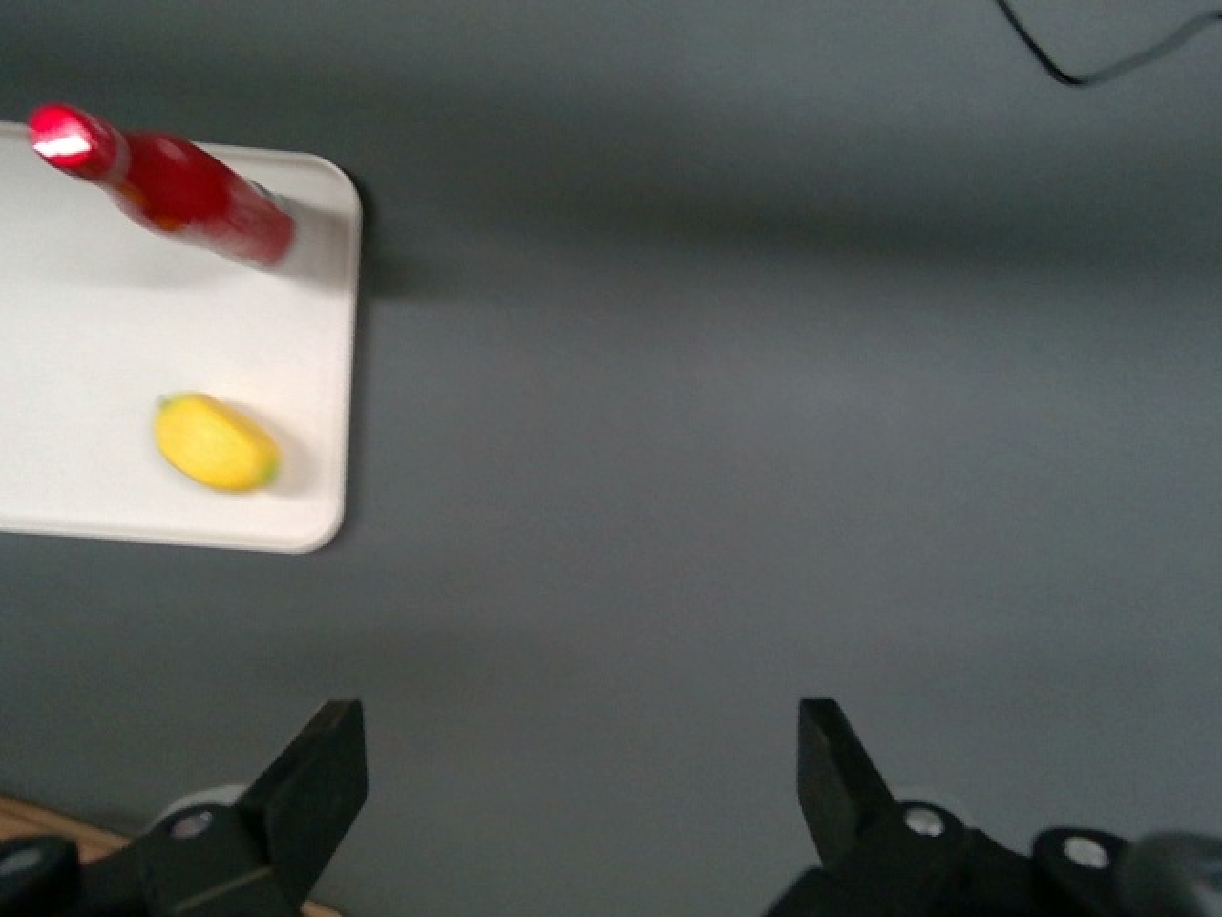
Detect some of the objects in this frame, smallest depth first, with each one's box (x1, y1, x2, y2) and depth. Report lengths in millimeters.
red bottle: [29, 103, 294, 266]; 356 mm
yellow mango: [155, 392, 281, 493]; 464 mm
white tray: [0, 122, 361, 552]; 493 mm

